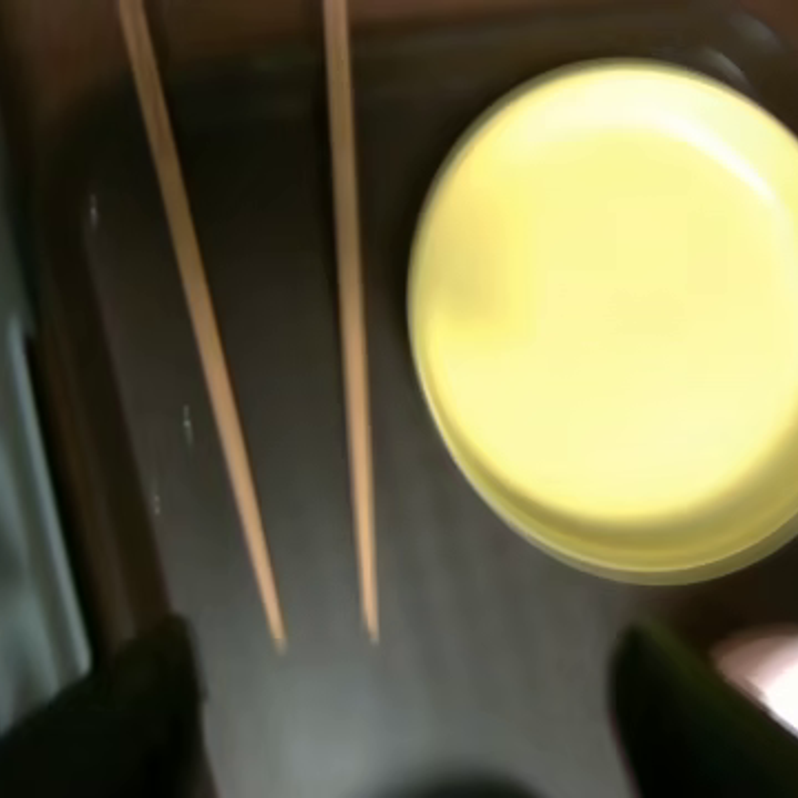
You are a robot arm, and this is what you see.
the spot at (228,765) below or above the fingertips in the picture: below
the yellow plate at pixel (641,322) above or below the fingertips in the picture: above
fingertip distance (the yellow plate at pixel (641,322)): 21.7 cm
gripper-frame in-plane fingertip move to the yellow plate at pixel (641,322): right by 9.1 cm, down by 2.4 cm
